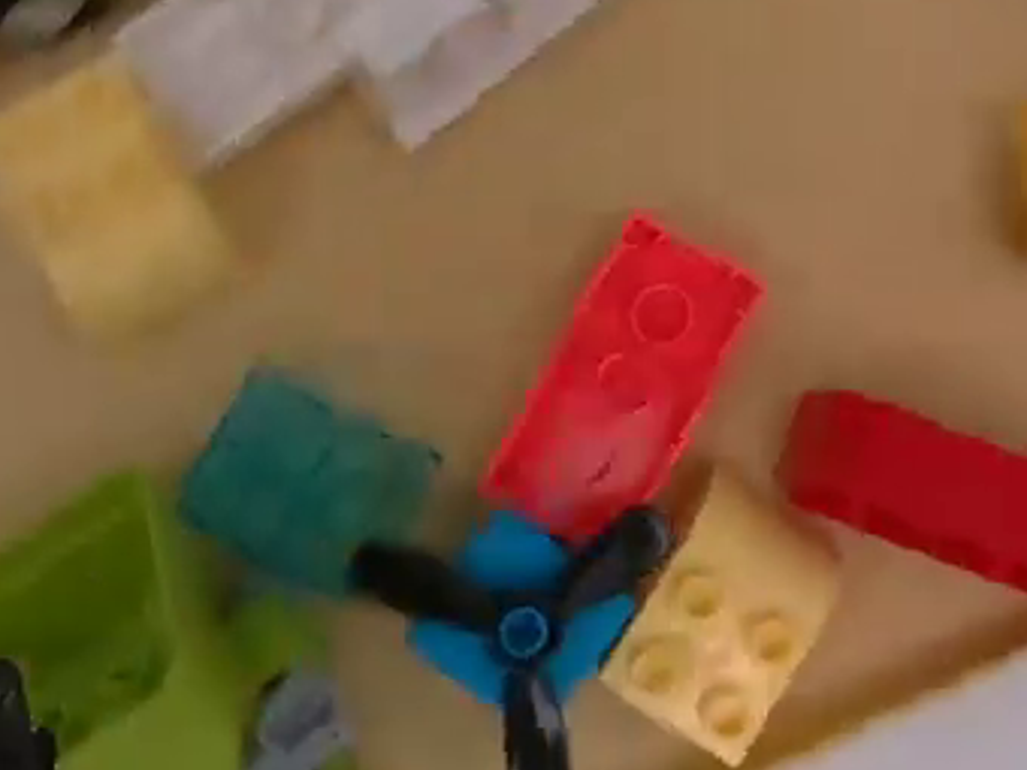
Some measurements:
Which way, left or right, is the wrong direction to pan the camera to centre the pale yellow block seen at (705,662)?
left
To drag a cursor across this photo from the pale yellow block seen at (705,662) to the red block seen at (865,460), which way would you move the mouse, right or left?
right
Where, right or left, would the red block seen at (865,460) be in a top-bottom flipped copy of the picture?
right
